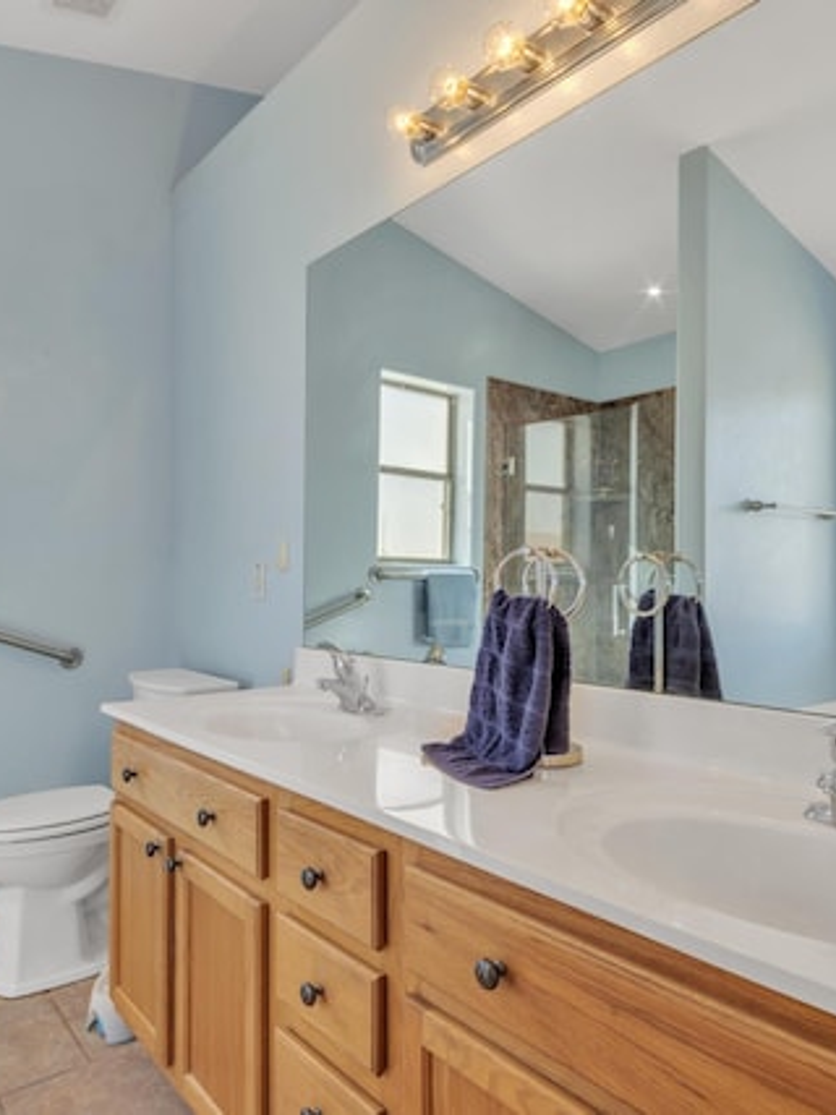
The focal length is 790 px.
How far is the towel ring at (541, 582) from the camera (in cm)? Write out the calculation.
Opposite edges: (497, 563), (585, 595)
Real size ≈ 17.6 cm
Size in pixels = √((585 - 497)² + (595 - 563)²) = 94 px
Distance from the camera = focal length × real size / size in pixels = 790 × 17.6 / 94 = 147.9 cm
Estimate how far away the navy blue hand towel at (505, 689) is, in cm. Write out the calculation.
Opposite edges: (557, 607), (475, 787)
Real size ≈ 30.9 cm
Size in pixels = √((557 - 475)² + (787 - 607)²) = 198 px
Distance from the camera = focal length × real size / size in pixels = 790 × 30.9 / 198 = 123.3 cm
